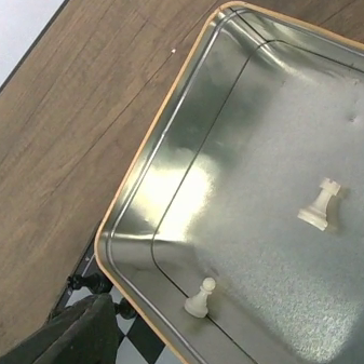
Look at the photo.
[request] Say the depth of the point at (234,199). I need it in cm.
[reply] 28.0 cm
[request] Now find how far the orange-tan tray at pixel (155,137) is from the pawn at pixel (199,296). I need it in cm.
[reply] 10.4 cm
[request] Estimate how far the point at (265,1) lies from the point at (24,200) in the physical scene. I need it in cm.
[reply] 30.0 cm
[request] Distance of the orange-tan tray at pixel (155,137) from the lens? I need it in cm.
[reply] 26.7 cm
[request] Along the viewing direction, how far away is the pawn at pixel (199,296)? I need it in cm.
[reply] 27.1 cm
